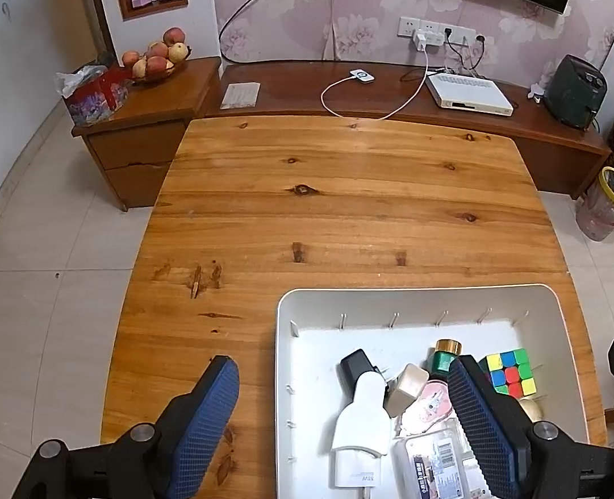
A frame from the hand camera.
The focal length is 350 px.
i need the depth for the point at (95, 346) -> 100.5 cm
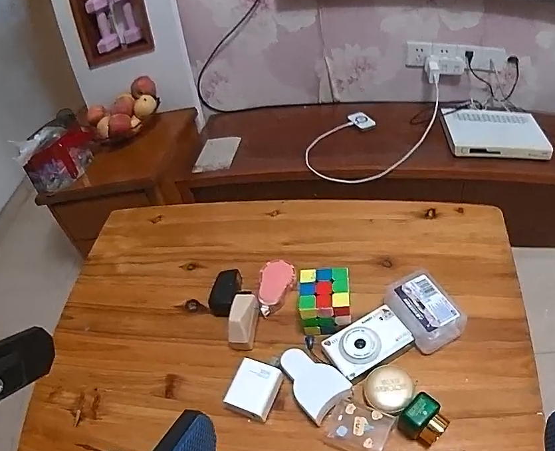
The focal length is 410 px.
i need the depth for the point at (330, 108) -> 137.2 cm
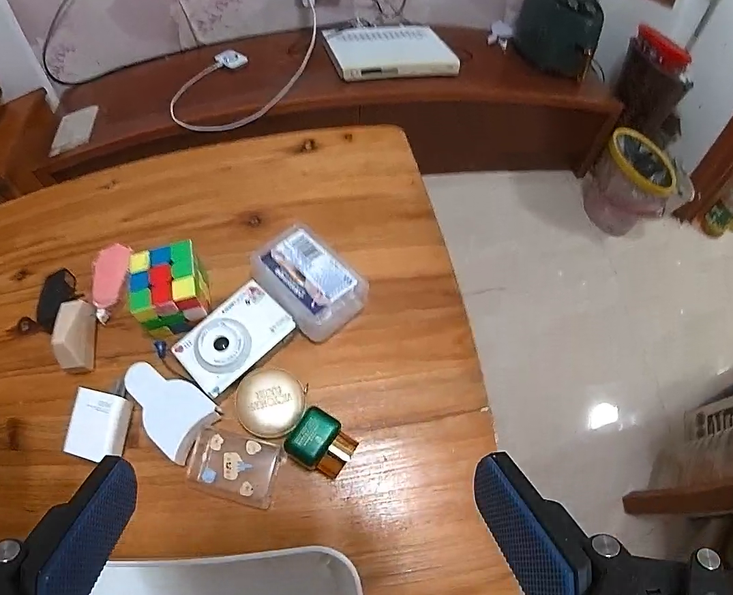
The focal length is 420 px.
i need the depth for the point at (125, 206) -> 38.0 cm
